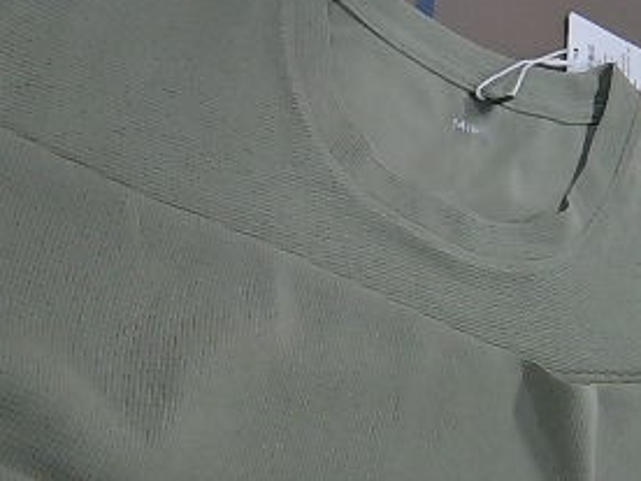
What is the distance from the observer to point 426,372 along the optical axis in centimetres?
43.4

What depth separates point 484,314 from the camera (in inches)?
18.22

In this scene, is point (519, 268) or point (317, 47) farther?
point (519, 268)

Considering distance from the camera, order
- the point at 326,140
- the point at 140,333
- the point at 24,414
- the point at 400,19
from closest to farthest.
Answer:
the point at 24,414
the point at 140,333
the point at 326,140
the point at 400,19

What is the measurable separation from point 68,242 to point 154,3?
0.326 feet

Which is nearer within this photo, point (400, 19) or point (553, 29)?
point (400, 19)

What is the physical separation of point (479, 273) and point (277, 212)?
105mm

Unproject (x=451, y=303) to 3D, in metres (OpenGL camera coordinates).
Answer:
(0.055, -0.026, -0.453)

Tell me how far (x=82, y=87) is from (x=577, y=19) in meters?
0.28

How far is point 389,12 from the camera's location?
1.535 ft

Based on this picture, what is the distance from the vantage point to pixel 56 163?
14.19 inches

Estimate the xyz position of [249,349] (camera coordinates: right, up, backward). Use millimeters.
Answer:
(-26, -39, -387)

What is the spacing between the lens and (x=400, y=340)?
16.96 inches

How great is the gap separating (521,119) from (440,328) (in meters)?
0.12

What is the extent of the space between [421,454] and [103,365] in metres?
0.14

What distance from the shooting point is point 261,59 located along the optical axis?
0.42 m

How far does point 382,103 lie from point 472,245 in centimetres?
7.3

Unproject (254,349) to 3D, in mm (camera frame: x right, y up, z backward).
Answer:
(-24, -39, -388)

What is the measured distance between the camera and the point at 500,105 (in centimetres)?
49.8

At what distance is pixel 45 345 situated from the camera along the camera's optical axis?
0.34 m

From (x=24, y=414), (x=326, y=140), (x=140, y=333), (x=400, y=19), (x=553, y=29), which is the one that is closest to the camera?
(x=24, y=414)

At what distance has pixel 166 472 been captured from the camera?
0.35 m

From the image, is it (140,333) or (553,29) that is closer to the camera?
(140,333)
